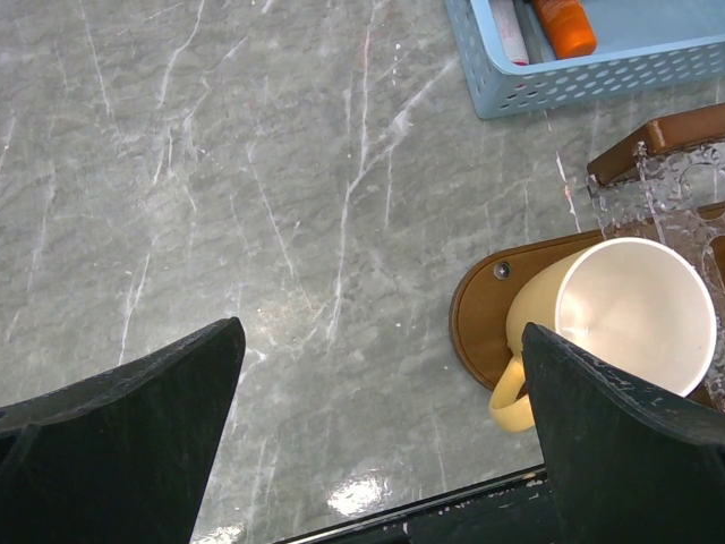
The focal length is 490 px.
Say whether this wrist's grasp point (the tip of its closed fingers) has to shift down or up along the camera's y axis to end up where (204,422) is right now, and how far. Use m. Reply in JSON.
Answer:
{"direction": "down", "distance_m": 0.019}

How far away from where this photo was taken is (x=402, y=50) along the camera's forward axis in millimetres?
370

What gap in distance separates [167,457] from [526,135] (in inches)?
13.37

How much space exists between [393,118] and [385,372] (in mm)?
184

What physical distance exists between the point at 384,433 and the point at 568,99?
275 millimetres

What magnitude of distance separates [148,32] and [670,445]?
40.7 cm

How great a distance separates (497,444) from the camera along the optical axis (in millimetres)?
331

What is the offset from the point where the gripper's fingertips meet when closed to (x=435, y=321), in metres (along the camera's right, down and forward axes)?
(0.046, 0.016, 0.192)

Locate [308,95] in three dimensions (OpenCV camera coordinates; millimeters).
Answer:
(-38, -129, 361)

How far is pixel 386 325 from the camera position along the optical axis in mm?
340

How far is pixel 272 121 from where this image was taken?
0.36 m

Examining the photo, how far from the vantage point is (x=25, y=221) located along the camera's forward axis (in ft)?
1.11

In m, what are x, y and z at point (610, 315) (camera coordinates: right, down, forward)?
(0.153, 0.027, 0.290)

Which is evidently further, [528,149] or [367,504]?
[528,149]

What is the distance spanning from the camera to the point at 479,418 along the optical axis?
1.094 feet

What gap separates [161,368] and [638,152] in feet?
0.92

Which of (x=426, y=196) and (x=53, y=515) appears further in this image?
(x=426, y=196)

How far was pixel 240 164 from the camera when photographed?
35.1 centimetres

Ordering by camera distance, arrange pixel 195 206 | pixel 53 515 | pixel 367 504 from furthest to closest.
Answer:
1. pixel 195 206
2. pixel 367 504
3. pixel 53 515

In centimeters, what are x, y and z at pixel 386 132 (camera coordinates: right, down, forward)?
(1.9, -10.3, 36.0)

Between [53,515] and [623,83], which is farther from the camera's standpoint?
[623,83]

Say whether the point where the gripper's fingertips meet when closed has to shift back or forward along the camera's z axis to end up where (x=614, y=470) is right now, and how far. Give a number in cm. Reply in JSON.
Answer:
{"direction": "back", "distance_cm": 6.7}

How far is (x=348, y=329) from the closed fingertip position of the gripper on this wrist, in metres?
0.19

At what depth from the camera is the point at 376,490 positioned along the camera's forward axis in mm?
324

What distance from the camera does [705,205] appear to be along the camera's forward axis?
293mm

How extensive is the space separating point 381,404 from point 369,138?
18.9 centimetres

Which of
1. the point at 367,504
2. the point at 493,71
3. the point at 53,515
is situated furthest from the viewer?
the point at 367,504
